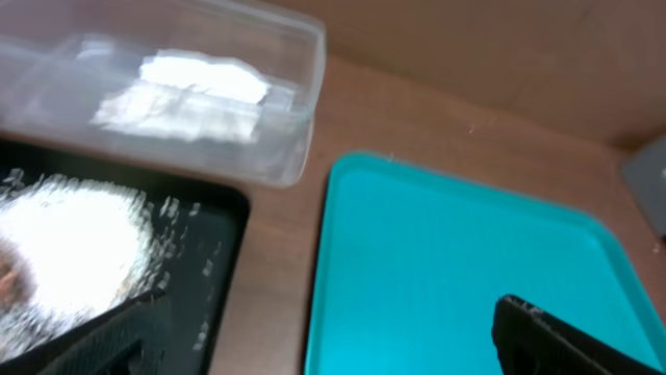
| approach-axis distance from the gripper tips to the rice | 16.2 centimeters. |
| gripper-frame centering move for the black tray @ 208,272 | Left: 11.1 centimeters / down: 12.6 centimeters. |
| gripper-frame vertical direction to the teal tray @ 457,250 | Down. |
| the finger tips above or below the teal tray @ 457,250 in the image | Below. |
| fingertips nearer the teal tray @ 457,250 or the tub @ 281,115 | The tub. |
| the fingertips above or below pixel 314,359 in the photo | Above. |
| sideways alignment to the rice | Left: 22.0 centimeters. |
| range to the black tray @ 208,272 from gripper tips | 23.5 centimeters. |
